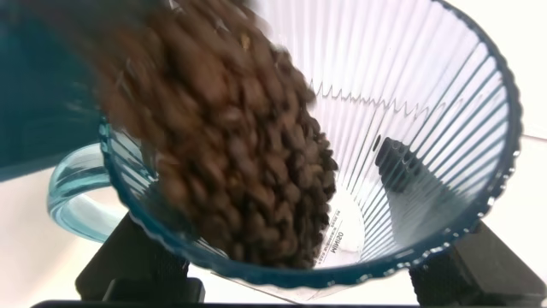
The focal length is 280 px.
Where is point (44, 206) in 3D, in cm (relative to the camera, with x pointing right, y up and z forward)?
(-16.3, -3.6, 19.8)

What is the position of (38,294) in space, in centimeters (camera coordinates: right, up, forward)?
(-18.0, -10.7, 21.3)

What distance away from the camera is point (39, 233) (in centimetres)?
19.9

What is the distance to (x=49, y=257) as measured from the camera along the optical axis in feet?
0.700

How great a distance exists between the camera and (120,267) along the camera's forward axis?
0.228 ft

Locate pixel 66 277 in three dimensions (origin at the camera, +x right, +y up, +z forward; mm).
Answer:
(-174, -102, 233)

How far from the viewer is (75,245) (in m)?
0.234

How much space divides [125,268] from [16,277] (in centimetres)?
19.5

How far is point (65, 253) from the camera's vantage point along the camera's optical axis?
22.7 centimetres

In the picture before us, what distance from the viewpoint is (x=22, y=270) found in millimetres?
195

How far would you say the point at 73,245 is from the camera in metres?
0.232

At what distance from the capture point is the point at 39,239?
201mm

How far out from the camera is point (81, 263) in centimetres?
24.6
